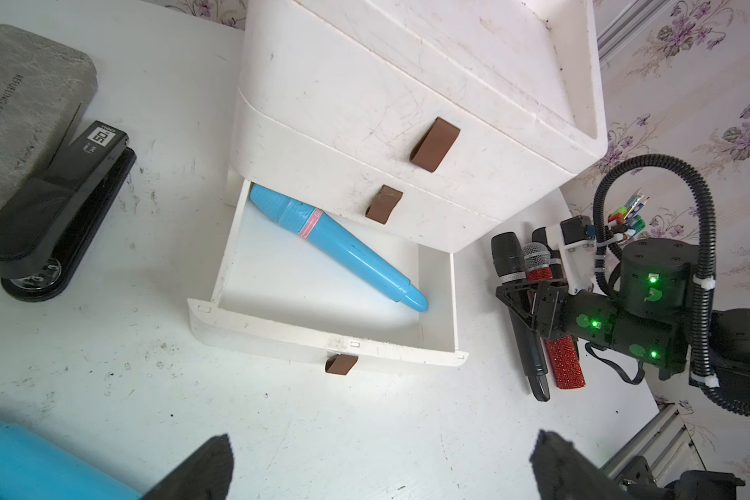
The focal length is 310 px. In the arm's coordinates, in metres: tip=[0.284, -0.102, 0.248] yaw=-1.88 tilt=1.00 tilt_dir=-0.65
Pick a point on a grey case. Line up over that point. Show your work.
Grey case: at (22, 89)
Where the gripper would land: (265, 439)
Offset right in the picture ≈ -0.237 m
Offset up in the picture ≈ 0.245 m
Picture right, in the arm's axes = (cos(yaw), sin(yaw)) = (cos(-1.88), sin(-1.88)) = (-0.304, -0.953)
Picture up, in the arm's axes = (-sin(yaw), cos(yaw)) = (0.953, -0.304)
Move = offset right × picture right + offset up × picture up = -0.237 × (-0.304, -0.953) + 0.245 × (0.953, -0.304) = (0.306, 0.151) m
New position = tip + move = (0.284, -0.102) + (0.306, 0.151) = (0.590, 0.049) m
Distance to move = √(0.306² + 0.151²) = 0.341 m
Lined up already (within 0.02 m)? 0.341 ≥ 0.02, so no
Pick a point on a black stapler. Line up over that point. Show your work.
Black stapler: at (34, 239)
Where the gripper would land: (265, 439)
Offset right in the picture ≈ -0.178 m
Offset up in the picture ≈ 0.116 m
Picture right, in the arm's axes = (cos(yaw), sin(yaw)) = (cos(-1.88), sin(-1.88)) = (-0.304, -0.953)
Picture up, in the arm's axes = (-sin(yaw), cos(yaw)) = (0.953, -0.304)
Move = offset right × picture right + offset up × picture up = -0.178 × (-0.304, -0.953) + 0.116 × (0.953, -0.304) = (0.165, 0.134) m
New position = tip + move = (0.284, -0.102) + (0.165, 0.134) = (0.449, 0.032) m
Distance to move = √(0.165² + 0.134²) = 0.213 m
Lined up already (within 0.02 m)? 0.213 ≥ 0.02, so no
